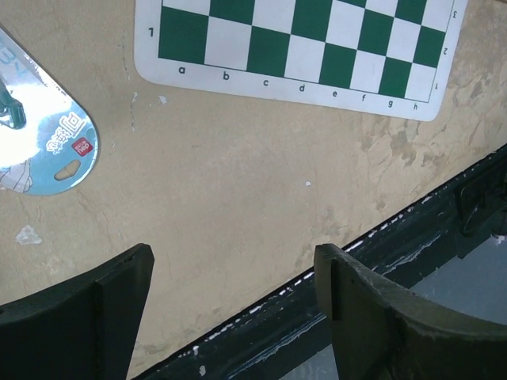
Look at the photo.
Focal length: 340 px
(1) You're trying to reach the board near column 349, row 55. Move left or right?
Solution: right
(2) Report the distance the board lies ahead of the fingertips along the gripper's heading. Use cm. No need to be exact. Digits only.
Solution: 24
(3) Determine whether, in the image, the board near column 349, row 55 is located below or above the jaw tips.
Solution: above
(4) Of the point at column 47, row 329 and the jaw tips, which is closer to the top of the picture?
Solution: the jaw tips
